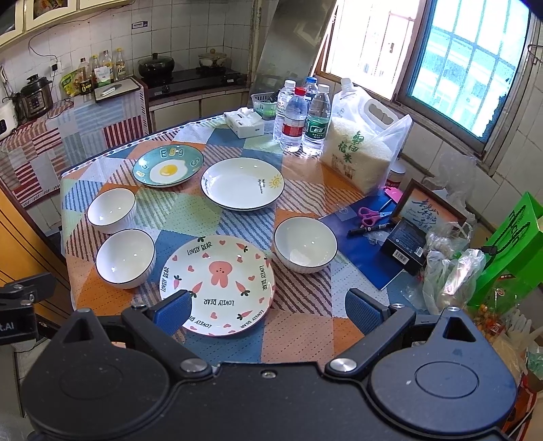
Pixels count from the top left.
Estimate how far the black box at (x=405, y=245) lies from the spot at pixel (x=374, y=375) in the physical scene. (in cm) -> 51.6 cm
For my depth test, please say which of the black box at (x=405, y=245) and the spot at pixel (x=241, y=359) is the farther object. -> The black box at (x=405, y=245) sits farther back.
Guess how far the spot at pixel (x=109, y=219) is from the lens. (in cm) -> Its depth is about 48.5 cm.
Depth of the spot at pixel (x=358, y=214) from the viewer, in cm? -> Maybe 60.1 cm.
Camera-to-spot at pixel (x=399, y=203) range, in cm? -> Around 56.6 cm.
